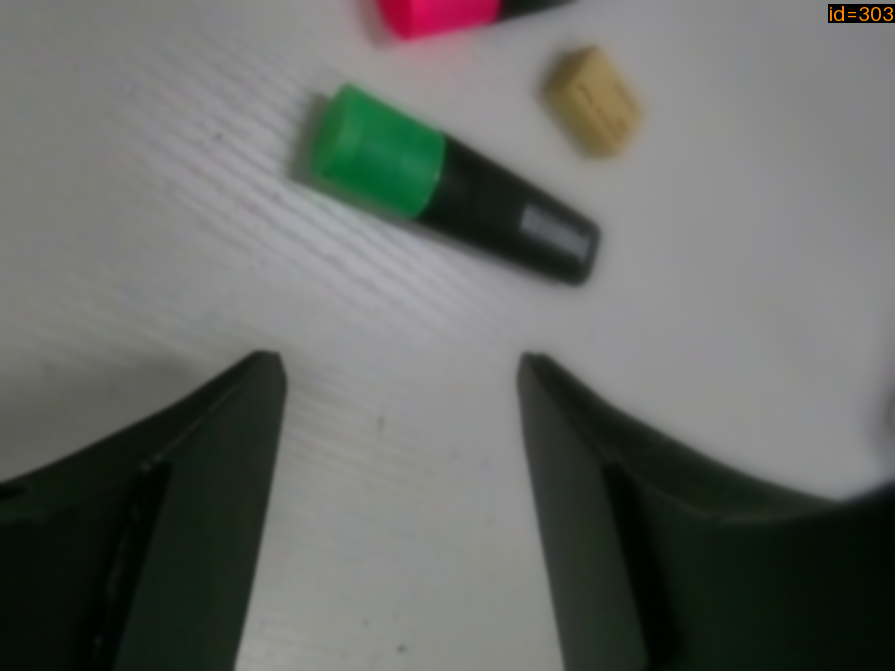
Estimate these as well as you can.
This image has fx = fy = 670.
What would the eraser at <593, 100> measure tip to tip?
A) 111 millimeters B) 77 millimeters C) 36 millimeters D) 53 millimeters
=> C
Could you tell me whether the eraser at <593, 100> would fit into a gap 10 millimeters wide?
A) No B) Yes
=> A
